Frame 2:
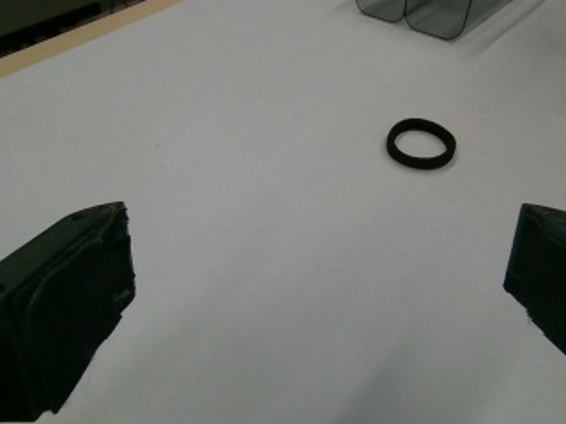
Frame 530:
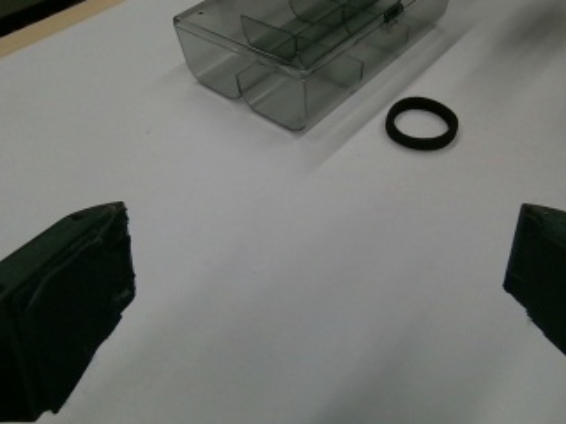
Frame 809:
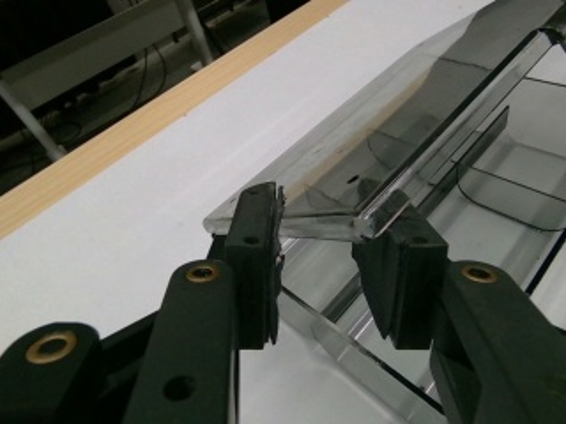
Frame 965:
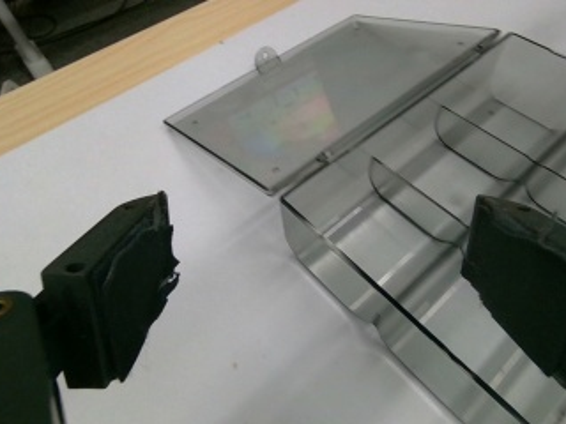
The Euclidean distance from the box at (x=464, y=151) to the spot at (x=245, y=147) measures 5 inches.
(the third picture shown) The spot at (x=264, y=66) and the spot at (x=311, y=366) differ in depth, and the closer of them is the spot at (x=311, y=366).
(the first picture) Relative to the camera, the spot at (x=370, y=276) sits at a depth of 8 inches.
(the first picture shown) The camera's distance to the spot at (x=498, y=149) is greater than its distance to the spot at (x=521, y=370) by 4 inches.
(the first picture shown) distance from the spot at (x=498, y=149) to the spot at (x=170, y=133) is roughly 9 inches
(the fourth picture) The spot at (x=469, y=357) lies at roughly 7 inches from the camera.
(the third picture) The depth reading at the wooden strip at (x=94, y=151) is 15 inches.
